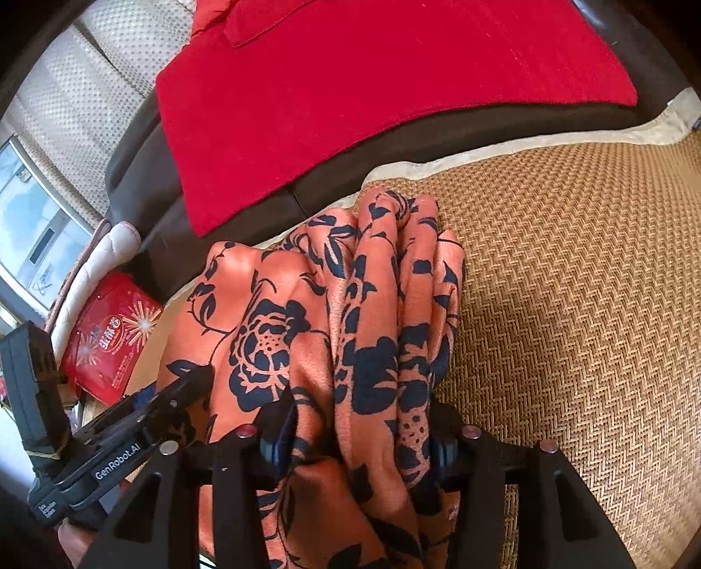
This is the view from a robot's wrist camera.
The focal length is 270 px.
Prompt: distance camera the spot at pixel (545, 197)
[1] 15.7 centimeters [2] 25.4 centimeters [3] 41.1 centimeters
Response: [1] 15.7 centimeters

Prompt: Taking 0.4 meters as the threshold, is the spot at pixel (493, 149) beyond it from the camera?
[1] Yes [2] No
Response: [2] No

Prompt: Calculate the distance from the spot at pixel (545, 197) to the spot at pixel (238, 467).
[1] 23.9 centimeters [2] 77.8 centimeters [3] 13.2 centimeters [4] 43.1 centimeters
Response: [1] 23.9 centimeters

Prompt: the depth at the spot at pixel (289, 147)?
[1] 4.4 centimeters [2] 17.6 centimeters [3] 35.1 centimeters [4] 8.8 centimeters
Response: [3] 35.1 centimeters

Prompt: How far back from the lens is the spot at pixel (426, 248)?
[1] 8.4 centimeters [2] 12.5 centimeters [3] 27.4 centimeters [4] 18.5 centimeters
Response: [2] 12.5 centimeters

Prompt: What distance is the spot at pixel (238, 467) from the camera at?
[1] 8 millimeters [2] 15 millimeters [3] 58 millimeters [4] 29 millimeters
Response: [3] 58 millimeters

